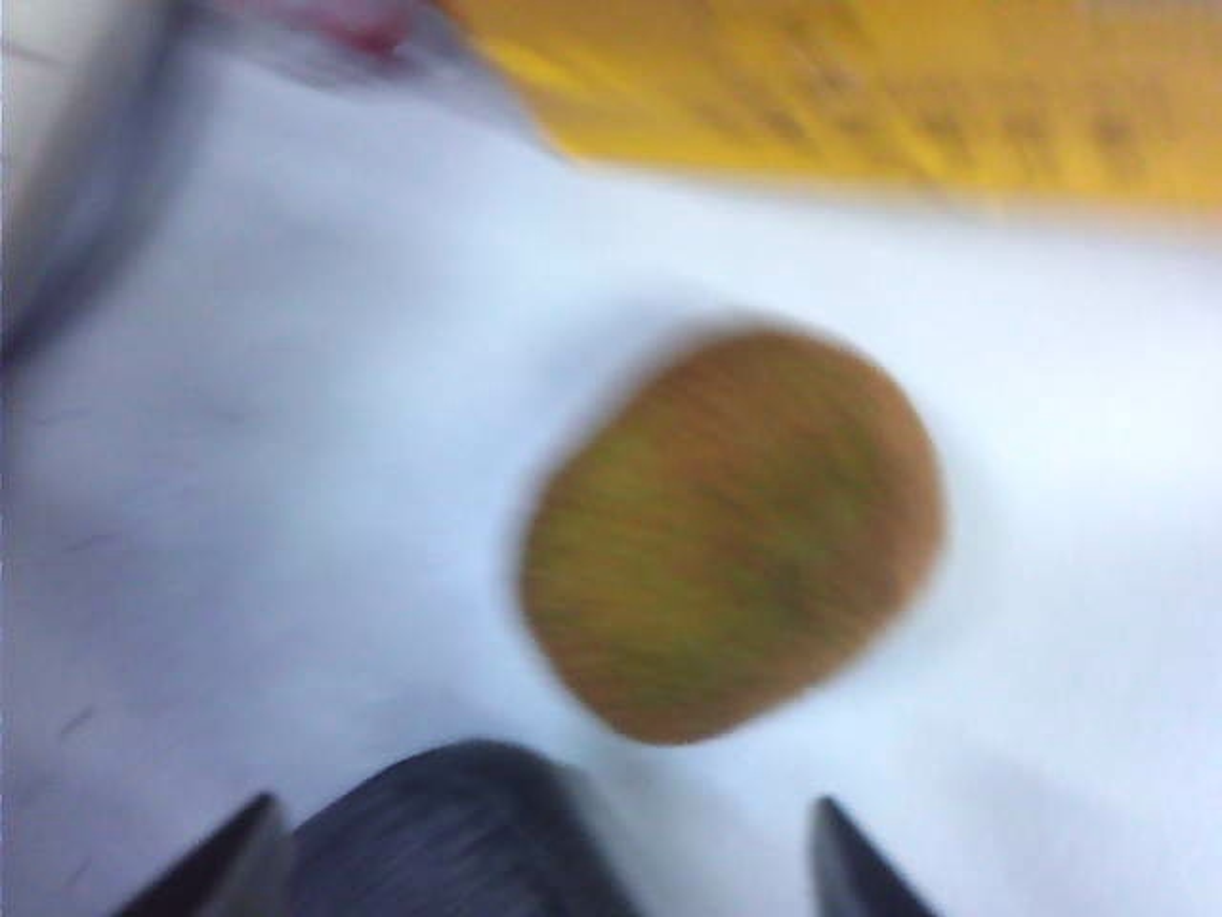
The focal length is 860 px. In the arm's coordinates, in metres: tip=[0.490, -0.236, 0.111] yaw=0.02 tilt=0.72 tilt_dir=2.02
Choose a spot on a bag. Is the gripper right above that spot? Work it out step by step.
Bag: at (862, 96)
Going straight down, the gripper lands at: (641, 752)
Error right in the image ≈ 0.032 m
Error up in the image ≈ 0.096 m
Image right, in the arm's axes = (cos(yaw), sin(yaw)) = (cos(0.02), sin(0.02)) = (1.000, 0.020)
Image up, in the arm's axes = (-sin(yaw), cos(yaw)) = (-0.020, 1.000)
Move = error right × image right + error up × image up = 0.032 × (1.000, 0.020) + 0.096 × (-0.020, 1.000) = (0.030, 0.097) m
Target = tip + move = (0.490, -0.236) + (0.030, 0.097) = (0.520, -0.139) m
Length of the move = √(0.030² + 0.097²) = 0.102 m
Lined up (within 0.02 m)? 0.102 ≥ 0.02, so no
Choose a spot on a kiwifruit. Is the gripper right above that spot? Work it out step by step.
Kiwifruit: at (736, 535)
Going straight down, the gripper lands at: (641, 752)
Error right in the image ≈ 0.015 m
Error up in the image ≈ 0.031 m
Image right, in the arm's axes = (cos(yaw), sin(yaw)) = (cos(0.02), sin(0.02)) = (1.000, 0.020)
Image up, in the arm's axes = (-sin(yaw), cos(yaw)) = (-0.020, 1.000)
Move = error right × image right + error up × image up = 0.015 × (1.000, 0.020) + 0.031 × (-0.020, 1.000) = (0.014, 0.031) m
Target = tip + move = (0.490, -0.236) + (0.014, 0.031) = (0.504, -0.205) m
Length of the move = √(0.014² + 0.031²) = 0.034 m
Lined up (within 0.02 m)? 0.034 ≥ 0.02, so no
